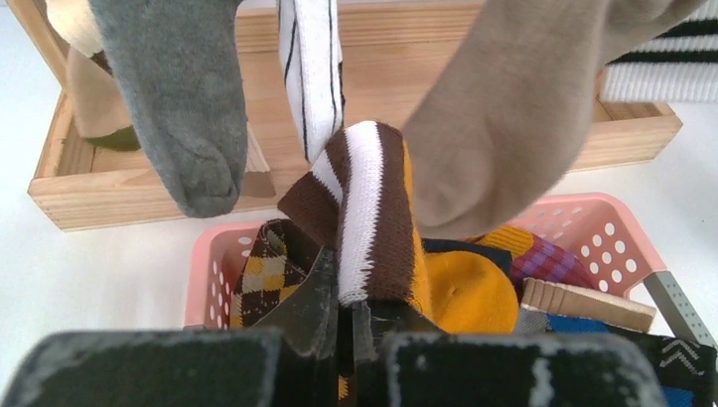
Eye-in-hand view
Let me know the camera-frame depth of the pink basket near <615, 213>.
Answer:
306mm
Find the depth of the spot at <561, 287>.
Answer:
299mm
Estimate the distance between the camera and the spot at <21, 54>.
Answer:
483mm
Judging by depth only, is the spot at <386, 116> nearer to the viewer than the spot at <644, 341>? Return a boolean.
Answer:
false
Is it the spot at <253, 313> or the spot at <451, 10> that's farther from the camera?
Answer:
the spot at <451, 10>
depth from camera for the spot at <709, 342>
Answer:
244mm
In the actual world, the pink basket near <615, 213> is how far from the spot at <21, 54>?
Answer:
627mm
